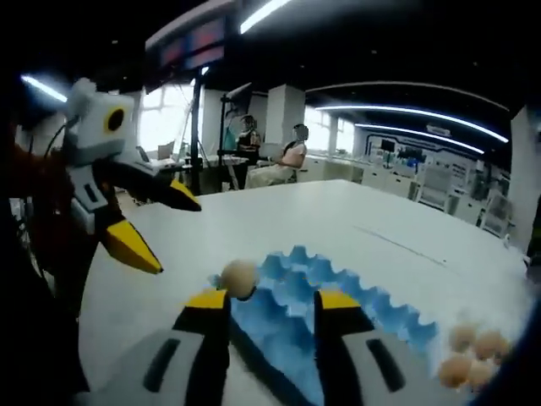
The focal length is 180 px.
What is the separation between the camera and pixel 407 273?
0.743ft

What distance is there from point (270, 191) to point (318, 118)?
18.234 feet

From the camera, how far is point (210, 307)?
0.082 meters

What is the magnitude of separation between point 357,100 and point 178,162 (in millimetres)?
5265

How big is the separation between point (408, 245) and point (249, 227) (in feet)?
1.211

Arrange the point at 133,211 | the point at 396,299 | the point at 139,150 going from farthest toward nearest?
the point at 139,150 → the point at 133,211 → the point at 396,299

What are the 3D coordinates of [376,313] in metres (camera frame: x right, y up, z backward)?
(0.113, -0.113, -0.145)

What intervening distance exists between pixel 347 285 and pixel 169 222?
39.0 cm

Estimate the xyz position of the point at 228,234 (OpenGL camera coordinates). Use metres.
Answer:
(-0.087, -0.050, -0.343)

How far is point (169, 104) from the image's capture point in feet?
10.469

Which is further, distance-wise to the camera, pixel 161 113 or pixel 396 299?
pixel 161 113

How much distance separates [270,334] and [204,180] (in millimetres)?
2134

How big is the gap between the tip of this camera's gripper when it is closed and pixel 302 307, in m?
0.042

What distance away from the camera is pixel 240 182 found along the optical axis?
2.389 metres

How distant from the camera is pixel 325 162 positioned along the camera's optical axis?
2.985m

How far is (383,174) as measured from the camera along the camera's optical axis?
83.77 inches

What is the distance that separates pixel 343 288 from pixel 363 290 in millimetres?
25

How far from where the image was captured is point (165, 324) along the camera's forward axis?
0.136 meters

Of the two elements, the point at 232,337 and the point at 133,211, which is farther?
the point at 133,211

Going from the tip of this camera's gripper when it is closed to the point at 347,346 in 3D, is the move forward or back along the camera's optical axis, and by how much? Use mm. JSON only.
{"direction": "back", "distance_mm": 79}

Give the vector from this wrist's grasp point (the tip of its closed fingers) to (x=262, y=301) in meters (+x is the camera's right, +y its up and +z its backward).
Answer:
(-0.022, -0.039, -0.036)

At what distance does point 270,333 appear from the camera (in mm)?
125

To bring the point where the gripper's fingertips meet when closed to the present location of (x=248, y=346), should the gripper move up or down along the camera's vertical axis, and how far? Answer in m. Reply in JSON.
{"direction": "down", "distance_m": 0.075}

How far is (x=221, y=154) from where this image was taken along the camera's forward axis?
1736 mm

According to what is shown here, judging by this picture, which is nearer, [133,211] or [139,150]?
[133,211]

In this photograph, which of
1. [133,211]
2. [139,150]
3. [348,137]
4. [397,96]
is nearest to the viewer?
[133,211]

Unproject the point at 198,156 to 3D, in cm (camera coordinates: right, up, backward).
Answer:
(-33.1, 23.4, -71.7)
